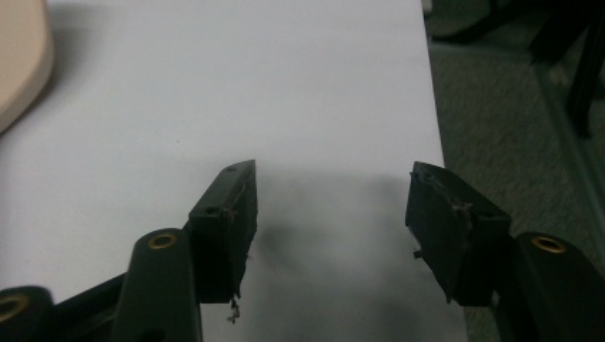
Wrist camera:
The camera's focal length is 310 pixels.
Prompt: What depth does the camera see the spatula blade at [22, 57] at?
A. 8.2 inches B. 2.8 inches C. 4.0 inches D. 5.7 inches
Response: D

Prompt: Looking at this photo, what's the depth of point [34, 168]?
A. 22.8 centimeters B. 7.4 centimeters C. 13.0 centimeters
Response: C

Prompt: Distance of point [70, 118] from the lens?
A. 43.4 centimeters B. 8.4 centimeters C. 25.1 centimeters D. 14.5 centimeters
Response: D

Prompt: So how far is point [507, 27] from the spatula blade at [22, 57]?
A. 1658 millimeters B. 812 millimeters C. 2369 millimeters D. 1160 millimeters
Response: A

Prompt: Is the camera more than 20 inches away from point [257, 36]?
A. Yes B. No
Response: B

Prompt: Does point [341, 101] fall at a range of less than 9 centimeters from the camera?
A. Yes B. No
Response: B

